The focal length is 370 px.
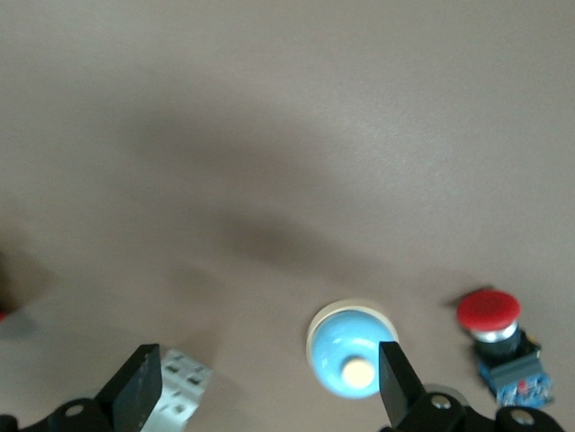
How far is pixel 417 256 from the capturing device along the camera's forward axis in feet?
0.826

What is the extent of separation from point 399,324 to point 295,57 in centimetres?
19.4

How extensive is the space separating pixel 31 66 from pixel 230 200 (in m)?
0.157

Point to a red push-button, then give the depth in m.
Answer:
[498, 343], 0.229 m

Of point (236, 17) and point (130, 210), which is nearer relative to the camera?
point (236, 17)

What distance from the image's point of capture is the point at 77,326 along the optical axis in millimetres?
279

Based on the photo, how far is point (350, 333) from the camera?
0.236 m

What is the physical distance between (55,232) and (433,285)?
270 millimetres

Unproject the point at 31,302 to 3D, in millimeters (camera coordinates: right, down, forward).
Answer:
(-192, 64, 278)

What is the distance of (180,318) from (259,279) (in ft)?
0.220

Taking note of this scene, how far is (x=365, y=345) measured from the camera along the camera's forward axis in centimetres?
23.3

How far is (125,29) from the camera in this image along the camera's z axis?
0.774 ft

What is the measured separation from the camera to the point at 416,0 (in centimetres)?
22.1

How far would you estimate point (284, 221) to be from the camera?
9.99 inches

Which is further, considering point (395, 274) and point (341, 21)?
point (395, 274)

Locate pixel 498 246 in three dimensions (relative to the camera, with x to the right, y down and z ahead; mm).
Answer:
(143, 21, 247)

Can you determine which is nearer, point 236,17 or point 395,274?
point 236,17

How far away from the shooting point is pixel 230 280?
10.42 inches
